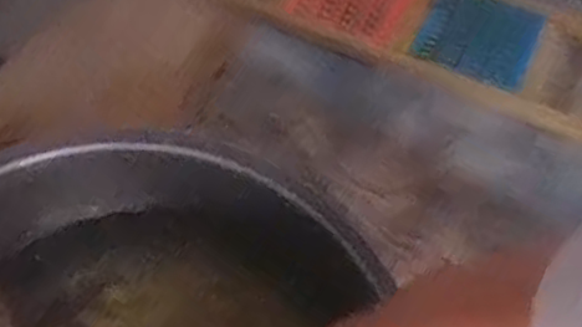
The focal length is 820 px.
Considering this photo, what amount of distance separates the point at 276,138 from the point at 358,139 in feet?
0.21

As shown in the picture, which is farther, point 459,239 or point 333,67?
point 333,67

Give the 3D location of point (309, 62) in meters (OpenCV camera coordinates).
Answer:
(0.015, -0.080, 0.646)

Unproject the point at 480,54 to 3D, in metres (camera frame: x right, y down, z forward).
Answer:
(0.147, -0.085, 0.624)

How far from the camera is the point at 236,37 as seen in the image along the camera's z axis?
656mm

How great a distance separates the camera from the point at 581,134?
24.09 inches

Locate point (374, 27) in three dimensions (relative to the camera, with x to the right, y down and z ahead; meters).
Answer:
(0.067, -0.107, 0.639)

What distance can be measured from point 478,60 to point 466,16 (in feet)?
0.13

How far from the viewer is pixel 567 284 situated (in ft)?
1.05

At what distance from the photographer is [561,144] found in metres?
0.61

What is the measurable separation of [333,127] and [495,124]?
0.406 ft

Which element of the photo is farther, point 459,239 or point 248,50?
point 248,50

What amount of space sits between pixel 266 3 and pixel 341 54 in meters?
0.07

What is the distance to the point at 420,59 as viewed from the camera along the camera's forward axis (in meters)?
0.63

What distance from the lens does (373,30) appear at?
0.64 m

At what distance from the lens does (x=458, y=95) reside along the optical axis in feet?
2.05

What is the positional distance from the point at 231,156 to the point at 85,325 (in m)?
0.18

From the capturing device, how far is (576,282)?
0.32 m

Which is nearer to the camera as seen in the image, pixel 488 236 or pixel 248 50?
pixel 488 236

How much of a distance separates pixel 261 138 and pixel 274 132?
0.01 m

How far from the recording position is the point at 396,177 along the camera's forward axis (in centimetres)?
60.2
